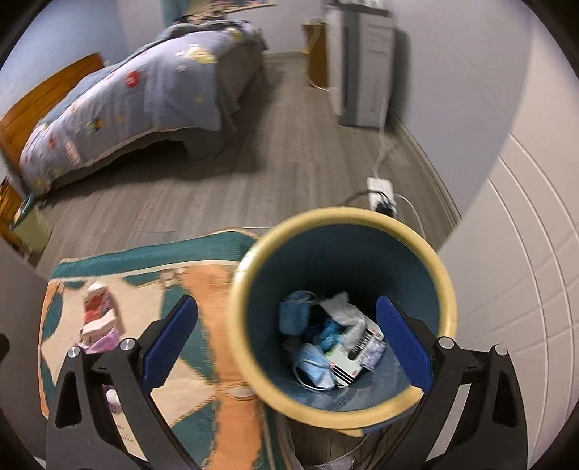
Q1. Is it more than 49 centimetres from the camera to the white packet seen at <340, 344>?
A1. No.

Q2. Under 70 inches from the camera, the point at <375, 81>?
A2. Yes.

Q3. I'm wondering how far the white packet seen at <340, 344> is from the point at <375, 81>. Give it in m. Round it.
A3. Approximately 0.99 metres.

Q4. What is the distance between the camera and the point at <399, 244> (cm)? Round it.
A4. Approximately 27 centimetres.

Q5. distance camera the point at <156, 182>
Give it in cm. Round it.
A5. Approximately 82 centimetres.

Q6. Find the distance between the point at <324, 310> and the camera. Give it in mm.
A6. Approximately 366 millimetres.

